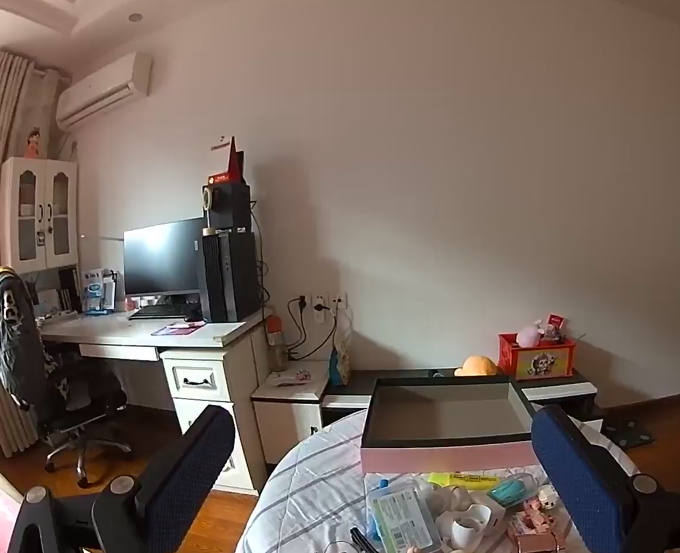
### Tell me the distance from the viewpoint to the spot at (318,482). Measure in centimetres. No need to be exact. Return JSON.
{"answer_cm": 44}

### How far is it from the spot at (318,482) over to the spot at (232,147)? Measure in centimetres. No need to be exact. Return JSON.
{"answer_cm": 137}

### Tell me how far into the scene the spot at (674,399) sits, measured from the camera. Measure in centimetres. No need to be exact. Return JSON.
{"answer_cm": 138}

